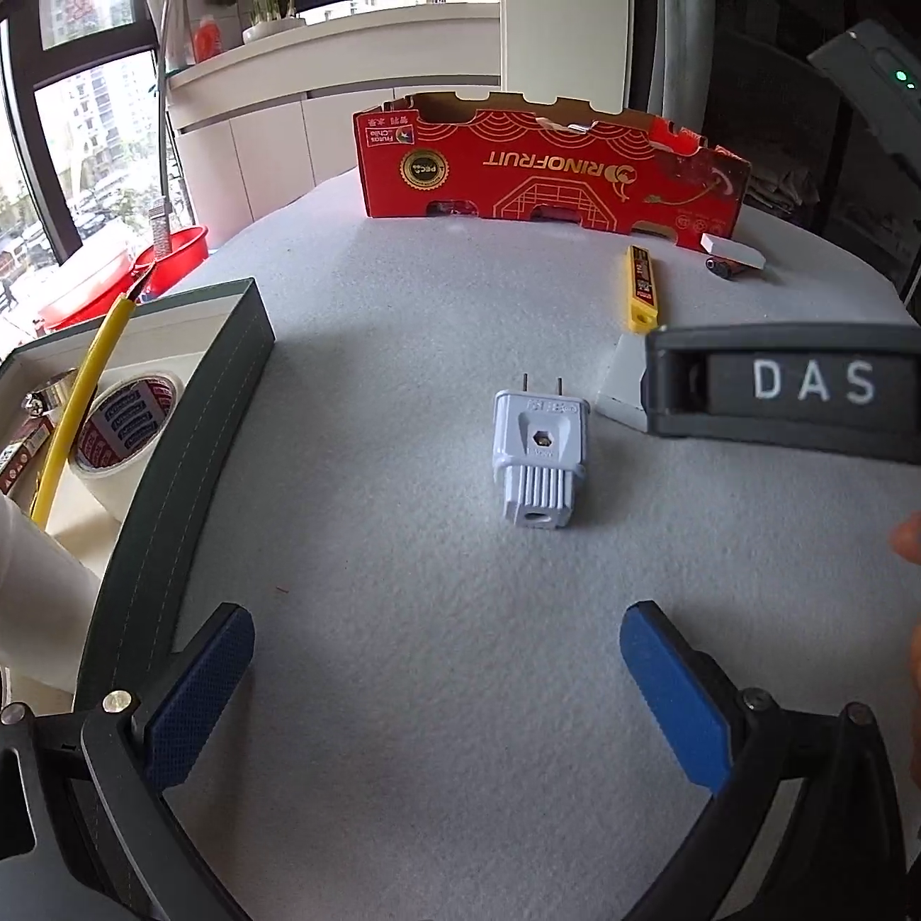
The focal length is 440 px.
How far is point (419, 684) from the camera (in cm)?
10.5
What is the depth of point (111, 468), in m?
0.109
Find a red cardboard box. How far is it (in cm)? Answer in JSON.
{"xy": [503, 154], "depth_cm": 23.4}
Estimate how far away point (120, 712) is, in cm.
5.9
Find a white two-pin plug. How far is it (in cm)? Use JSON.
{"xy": [538, 430], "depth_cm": 13.3}
